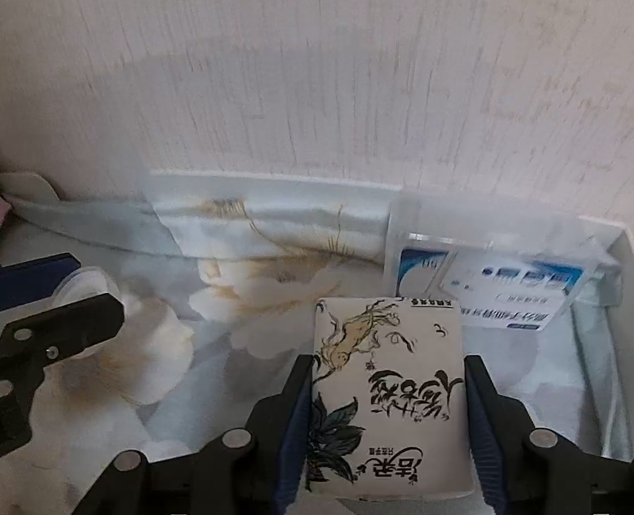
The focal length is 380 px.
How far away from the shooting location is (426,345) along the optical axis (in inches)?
4.01

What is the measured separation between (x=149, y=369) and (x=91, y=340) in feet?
0.198

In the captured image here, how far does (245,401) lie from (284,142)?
0.130m

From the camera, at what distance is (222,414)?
180mm

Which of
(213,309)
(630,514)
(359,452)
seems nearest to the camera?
(630,514)

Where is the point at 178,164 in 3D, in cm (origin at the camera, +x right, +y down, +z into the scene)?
(-8.2, -5.3, 20.6)

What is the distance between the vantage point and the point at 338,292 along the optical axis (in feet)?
0.685

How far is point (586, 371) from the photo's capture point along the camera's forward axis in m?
0.158

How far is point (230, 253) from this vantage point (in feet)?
0.754

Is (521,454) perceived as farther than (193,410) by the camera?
No

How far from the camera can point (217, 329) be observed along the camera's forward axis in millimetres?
208

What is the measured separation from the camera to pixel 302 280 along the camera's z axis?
21.8 cm

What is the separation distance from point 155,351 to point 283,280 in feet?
0.288

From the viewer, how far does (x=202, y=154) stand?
0.196 metres

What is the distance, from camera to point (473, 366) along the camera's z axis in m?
0.096

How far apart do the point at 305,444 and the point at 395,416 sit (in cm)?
2.5

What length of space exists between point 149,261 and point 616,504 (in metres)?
0.265

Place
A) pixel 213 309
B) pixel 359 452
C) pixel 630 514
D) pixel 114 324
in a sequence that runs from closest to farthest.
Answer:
pixel 630 514
pixel 359 452
pixel 114 324
pixel 213 309

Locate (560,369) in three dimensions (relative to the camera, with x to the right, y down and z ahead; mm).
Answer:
(126, 60, 162)

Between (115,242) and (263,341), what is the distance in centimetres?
14.0

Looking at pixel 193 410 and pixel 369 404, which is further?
pixel 193 410

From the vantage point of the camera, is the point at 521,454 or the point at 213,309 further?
the point at 213,309

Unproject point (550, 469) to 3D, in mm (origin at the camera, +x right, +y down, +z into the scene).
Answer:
(42, 41, 53)
